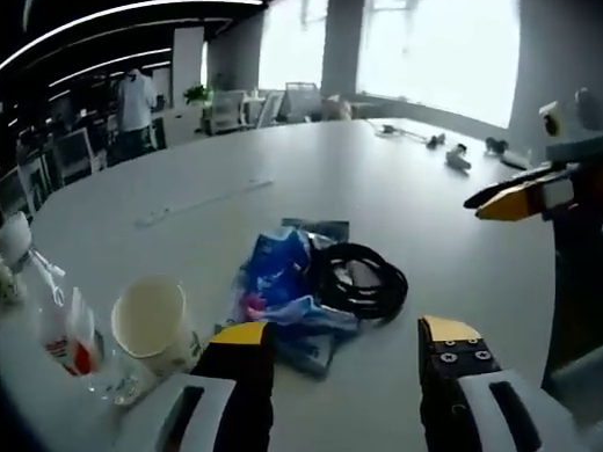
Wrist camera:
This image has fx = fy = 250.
Point [502, 305] and point [213, 73]: which of them is farther from the lens? Format: JSON
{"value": "point [213, 73]"}
Of the two, point [161, 133] and point [281, 56], which is closest to the camera? Format: JSON
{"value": "point [161, 133]"}
How far from the camera would you say point [355, 401] is? In centimeters, please. Format: JSON
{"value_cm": 16.2}
Determine whether point [416, 357] is positioned at a distance of less than 30 cm from the camera. Format: JSON
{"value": true}
Determine the distance from point [416, 357] to point [213, 73]. In centimeters, please. Format: JSON
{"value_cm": 630.3}
Estimate the camera's range to point [456, 370]. In centimeters, please. Format: JSON
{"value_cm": 5.8}
